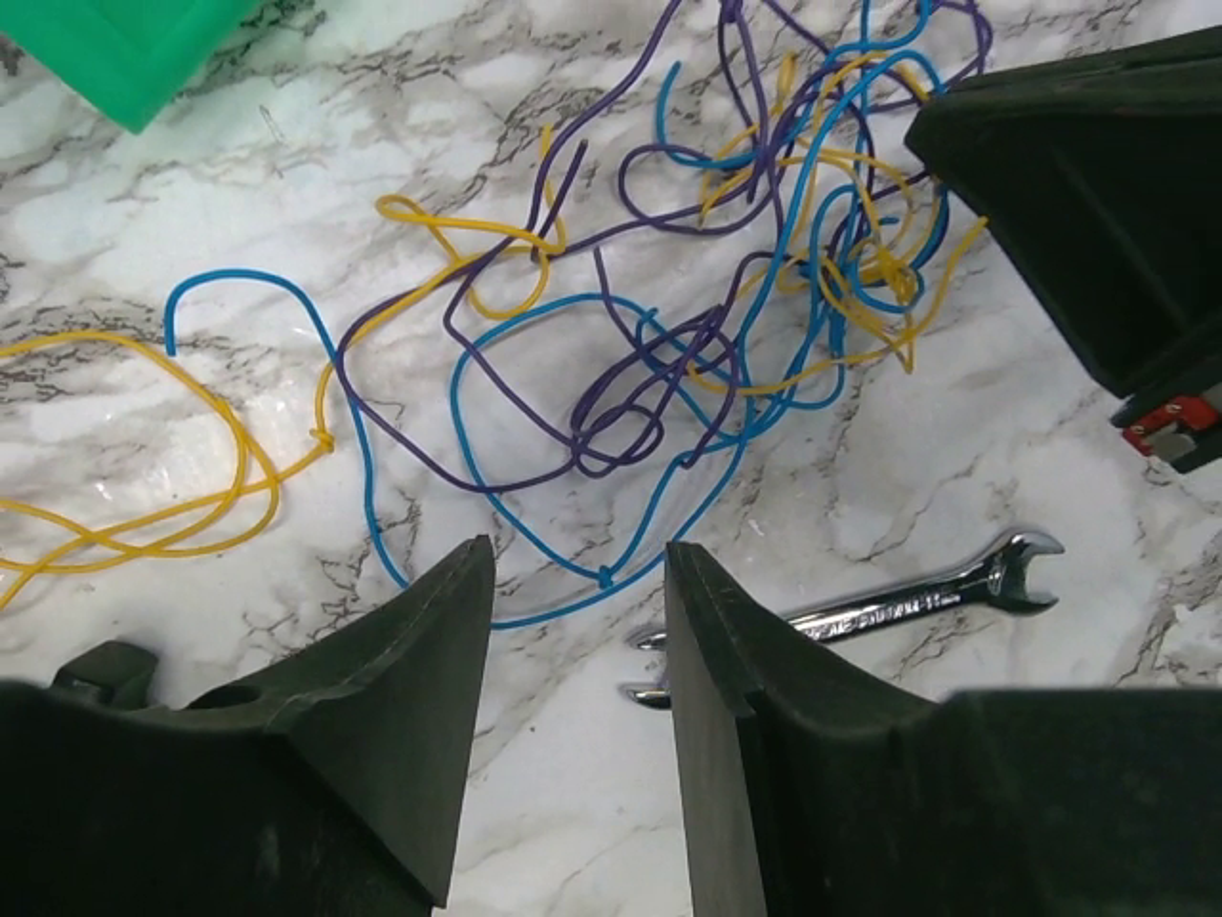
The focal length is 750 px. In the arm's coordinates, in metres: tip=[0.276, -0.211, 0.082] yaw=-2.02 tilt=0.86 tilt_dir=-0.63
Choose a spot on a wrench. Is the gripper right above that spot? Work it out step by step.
Wrench: at (990, 581)
Spot straight below the gripper: (546, 526)
Gap right in the image ≈ 0.143 m
Gap up in the image ≈ -0.022 m
Image right, in the arm's axes = (cos(yaw), sin(yaw)) = (cos(-2.02), sin(-2.02)) = (-0.434, -0.901)
Image up, in the arm's axes = (-sin(yaw), cos(yaw)) = (0.901, -0.434)
Move = gap right × image right + gap up × image up = 0.143 × (-0.434, -0.901) + (-0.022) × (0.901, -0.434) = (-0.082, -0.119) m
Goal = tip + move = (0.276, -0.211) + (-0.082, -0.119) = (0.194, -0.330) m
Distance to move = √((-0.082)² + (-0.119)²) = 0.145 m
Lined up (within 0.02 m)? 0.145 ≥ 0.02, so no
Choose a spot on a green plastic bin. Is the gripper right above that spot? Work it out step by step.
Green plastic bin: at (125, 52)
Spot straight below the gripper: (546, 526)
Gap right in the image ≈ -0.092 m
Gap up in the image ≈ 0.105 m
Image right, in the arm's axes = (cos(yaw), sin(yaw)) = (cos(-2.02), sin(-2.02)) = (-0.434, -0.901)
Image up, in the arm's axes = (-sin(yaw), cos(yaw)) = (0.901, -0.434)
Move = gap right × image right + gap up × image up = -0.092 × (-0.434, -0.901) + 0.105 × (0.901, -0.434) = (0.135, 0.037) m
Goal = tip + move = (0.276, -0.211) + (0.135, 0.037) = (0.411, -0.174) m
Distance to move = √(0.135² + 0.037²) = 0.140 m
Lined up (within 0.02 m)? 0.140 ≥ 0.02, so no
